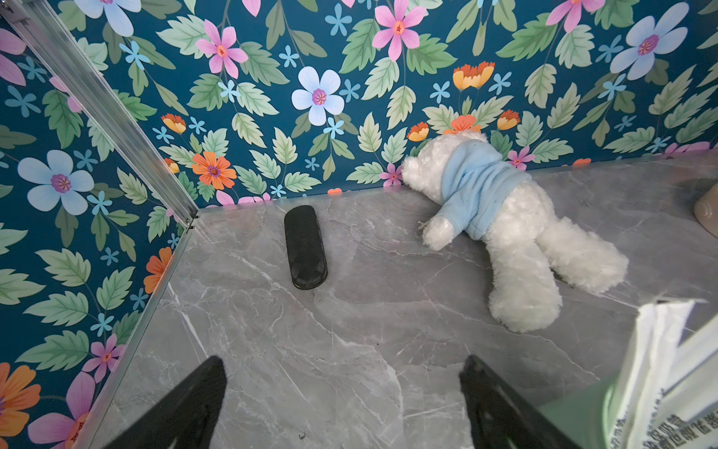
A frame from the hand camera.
Does the light-blue sweater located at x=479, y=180 sit on the left-hand side of the gripper in this picture? Reply YES or NO.
Answer:
NO.
Does the teddy bear lie on the left-hand or right-hand side of the gripper?
Answer:
Right.
How far is it, along the gripper's heading, from the fingertips to the teddy bear? I need it in centimetres.
Answer:
~24.7 cm.
How far forward must the end effector still travel before its fingertips come level with the light-blue sweater? I need it in centimetres.
Answer:
~27.9 cm.
